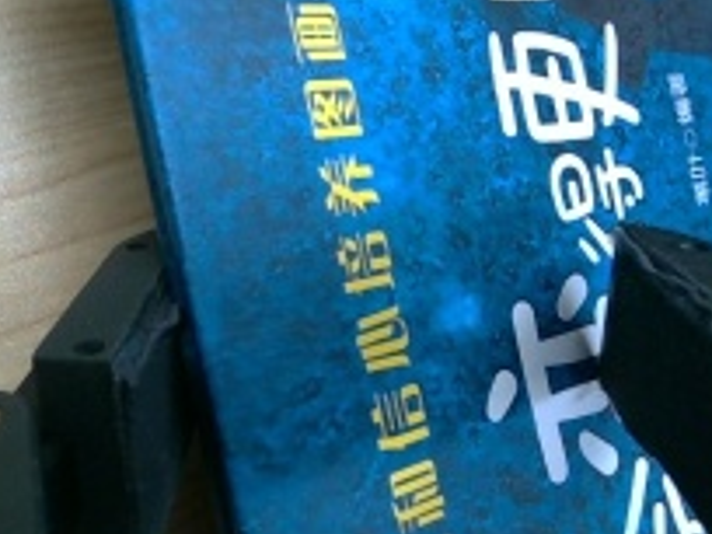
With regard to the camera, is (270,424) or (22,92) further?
(22,92)

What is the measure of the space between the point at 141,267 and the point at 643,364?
0.201 feet

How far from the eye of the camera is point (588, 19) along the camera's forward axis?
12.6cm

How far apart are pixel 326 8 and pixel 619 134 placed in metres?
0.058

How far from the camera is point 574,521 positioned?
0.103 m

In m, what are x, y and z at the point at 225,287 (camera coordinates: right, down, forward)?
(-0.014, 0.002, 0.082)

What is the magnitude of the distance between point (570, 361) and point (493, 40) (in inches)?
1.85

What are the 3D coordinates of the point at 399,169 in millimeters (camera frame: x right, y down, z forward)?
(5, -12, 95)

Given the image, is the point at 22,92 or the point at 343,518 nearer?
the point at 343,518

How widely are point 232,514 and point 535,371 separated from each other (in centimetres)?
4.5

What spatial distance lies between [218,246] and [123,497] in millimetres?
27

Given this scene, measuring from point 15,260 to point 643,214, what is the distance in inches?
3.88

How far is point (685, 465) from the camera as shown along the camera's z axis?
0.085 metres

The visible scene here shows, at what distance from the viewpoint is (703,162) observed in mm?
143

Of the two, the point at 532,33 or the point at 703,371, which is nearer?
the point at 703,371

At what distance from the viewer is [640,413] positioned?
95mm

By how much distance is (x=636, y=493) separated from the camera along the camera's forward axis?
11.3 cm

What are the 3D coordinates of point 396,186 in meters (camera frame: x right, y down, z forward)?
(0.005, -0.010, 0.095)

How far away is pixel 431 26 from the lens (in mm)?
101

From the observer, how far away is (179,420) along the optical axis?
8.1 cm

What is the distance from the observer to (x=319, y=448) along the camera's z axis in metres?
0.085
